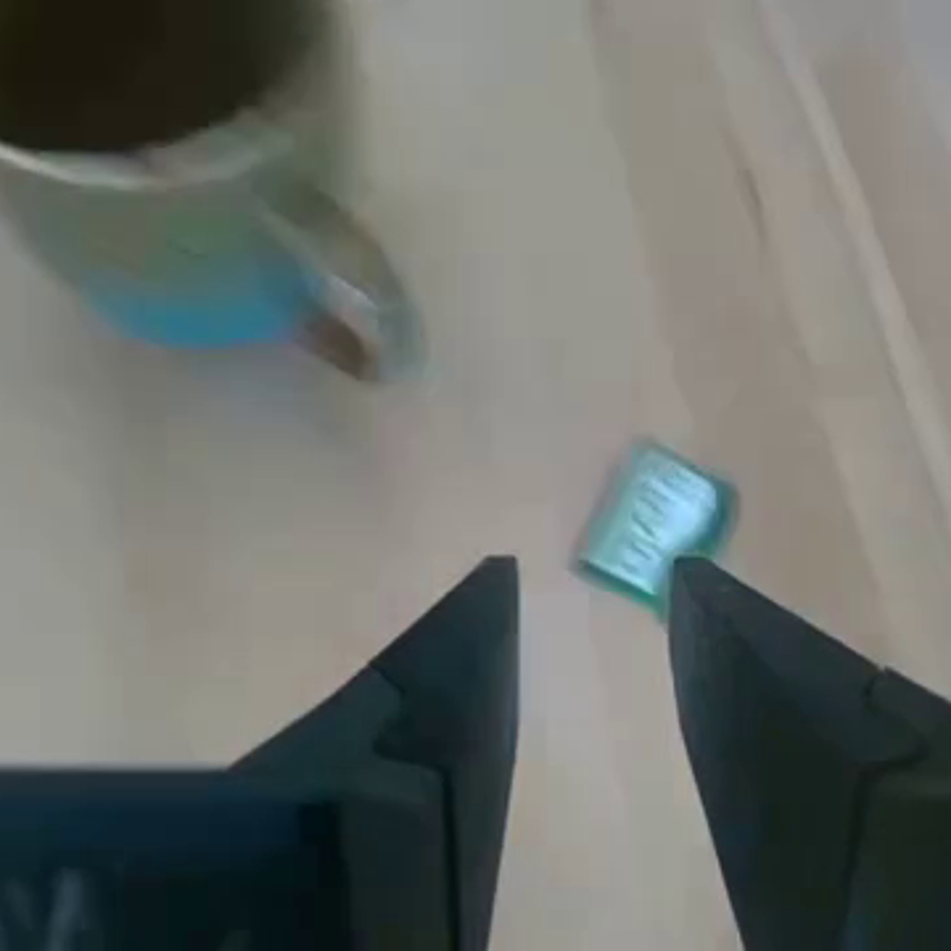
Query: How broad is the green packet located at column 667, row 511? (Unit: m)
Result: ~0.040 metres
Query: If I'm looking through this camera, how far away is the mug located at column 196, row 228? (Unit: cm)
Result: ~20.0 centimetres
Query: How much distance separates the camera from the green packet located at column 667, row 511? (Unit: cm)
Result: ~28.2 centimetres
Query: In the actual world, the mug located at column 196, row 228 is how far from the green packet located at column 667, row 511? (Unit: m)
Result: ~0.165 metres
